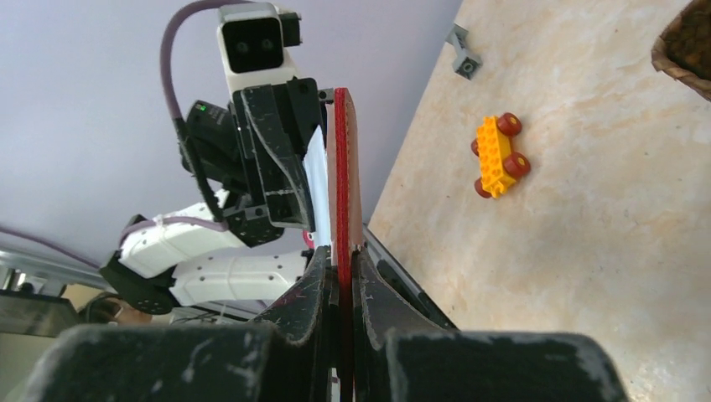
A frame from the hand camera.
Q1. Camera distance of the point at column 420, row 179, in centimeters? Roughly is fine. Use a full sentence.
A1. The distance between the lens and the point at column 420, row 179 is 63 cm.

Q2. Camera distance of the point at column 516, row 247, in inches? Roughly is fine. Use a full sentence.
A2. The point at column 516, row 247 is at a depth of 15 in.

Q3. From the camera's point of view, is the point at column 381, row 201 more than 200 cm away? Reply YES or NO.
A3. NO.

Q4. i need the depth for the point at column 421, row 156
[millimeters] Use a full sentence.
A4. The distance from the camera to the point at column 421, row 156 is 661 mm.

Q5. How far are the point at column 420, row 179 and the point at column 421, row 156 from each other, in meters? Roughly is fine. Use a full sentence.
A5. The 3D distance between the point at column 420, row 179 and the point at column 421, row 156 comes to 0.06 m.

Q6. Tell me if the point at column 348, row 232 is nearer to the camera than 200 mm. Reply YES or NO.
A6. YES.

